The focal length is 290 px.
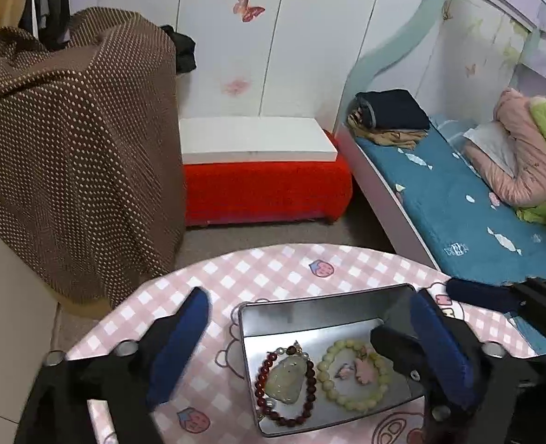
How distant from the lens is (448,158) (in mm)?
1109

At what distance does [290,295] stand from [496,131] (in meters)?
1.330

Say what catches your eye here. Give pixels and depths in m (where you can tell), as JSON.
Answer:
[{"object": "dark red bead bracelet", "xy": [310, 384]}, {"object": "red bench", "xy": [263, 189], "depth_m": 1.092}, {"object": "round pink checked table", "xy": [236, 272], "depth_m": 0.289}, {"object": "blue sheet", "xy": [463, 203], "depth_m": 0.892}, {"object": "brown dotted cloth", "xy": [64, 138]}, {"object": "pale jade pendant", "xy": [287, 379], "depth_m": 0.209}]

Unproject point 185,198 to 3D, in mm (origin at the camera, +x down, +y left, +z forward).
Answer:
(-81, 315, 983)

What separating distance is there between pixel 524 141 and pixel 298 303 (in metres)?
1.267

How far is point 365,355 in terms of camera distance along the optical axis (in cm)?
22.7

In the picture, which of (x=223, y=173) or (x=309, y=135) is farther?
(x=309, y=135)

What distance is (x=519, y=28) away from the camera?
2.922 feet

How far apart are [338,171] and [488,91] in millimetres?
1191

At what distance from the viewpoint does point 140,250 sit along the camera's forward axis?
0.563 m

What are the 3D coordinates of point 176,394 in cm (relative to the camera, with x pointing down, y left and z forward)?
(14.1, 8.4, 19.6)

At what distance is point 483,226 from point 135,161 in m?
1.074

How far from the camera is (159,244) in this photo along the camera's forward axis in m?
0.650

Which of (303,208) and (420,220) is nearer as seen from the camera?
(420,220)

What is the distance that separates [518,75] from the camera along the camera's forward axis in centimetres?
111.3

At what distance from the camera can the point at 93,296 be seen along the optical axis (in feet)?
2.212

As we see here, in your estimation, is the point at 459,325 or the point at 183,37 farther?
the point at 183,37

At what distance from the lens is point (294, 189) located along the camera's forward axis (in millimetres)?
1125
